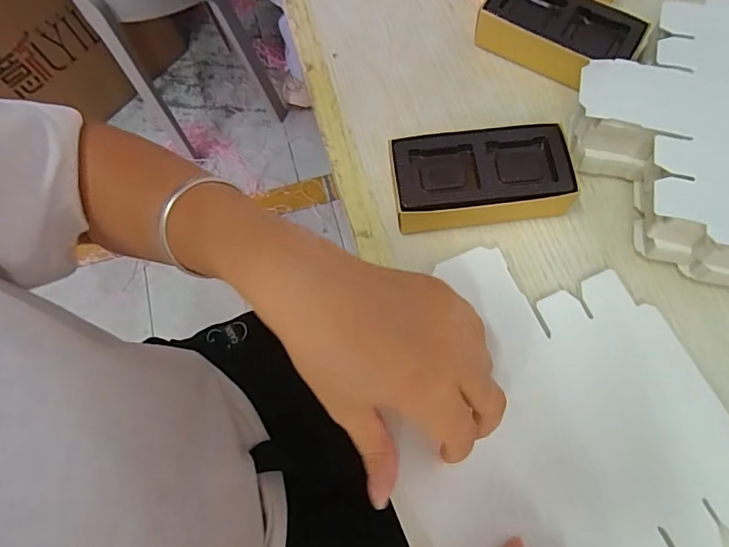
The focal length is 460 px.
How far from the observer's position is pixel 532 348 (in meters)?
0.271

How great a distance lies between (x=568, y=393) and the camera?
0.865 feet

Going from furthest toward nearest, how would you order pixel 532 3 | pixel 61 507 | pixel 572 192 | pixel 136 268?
pixel 136 268 > pixel 532 3 > pixel 572 192 > pixel 61 507

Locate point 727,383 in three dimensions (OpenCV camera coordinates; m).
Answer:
(0.220, 0.067, 0.258)

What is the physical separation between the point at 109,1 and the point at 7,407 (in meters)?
0.876

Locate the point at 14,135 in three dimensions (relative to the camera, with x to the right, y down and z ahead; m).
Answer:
(-0.172, -0.068, 0.249)

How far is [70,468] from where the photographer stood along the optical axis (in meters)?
0.209

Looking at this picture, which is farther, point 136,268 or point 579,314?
point 136,268

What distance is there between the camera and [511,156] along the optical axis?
0.293m

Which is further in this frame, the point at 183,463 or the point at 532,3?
the point at 532,3

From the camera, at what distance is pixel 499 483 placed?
0.248 metres

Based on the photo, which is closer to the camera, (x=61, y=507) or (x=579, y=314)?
(x=61, y=507)

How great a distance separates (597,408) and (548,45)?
25.2cm

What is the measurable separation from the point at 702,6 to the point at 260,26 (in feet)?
4.481

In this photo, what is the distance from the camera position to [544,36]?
320mm

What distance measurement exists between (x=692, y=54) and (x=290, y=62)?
999mm

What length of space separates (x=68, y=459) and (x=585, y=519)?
25.2cm

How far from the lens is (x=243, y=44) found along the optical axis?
101.1 centimetres

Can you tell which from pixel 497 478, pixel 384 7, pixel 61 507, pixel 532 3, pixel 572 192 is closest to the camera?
pixel 61 507

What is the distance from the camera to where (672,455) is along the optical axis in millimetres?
244

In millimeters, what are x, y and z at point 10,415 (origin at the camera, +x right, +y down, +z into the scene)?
(-136, 55, 195)

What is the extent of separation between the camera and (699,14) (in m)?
0.290

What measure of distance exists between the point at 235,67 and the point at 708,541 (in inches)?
55.13
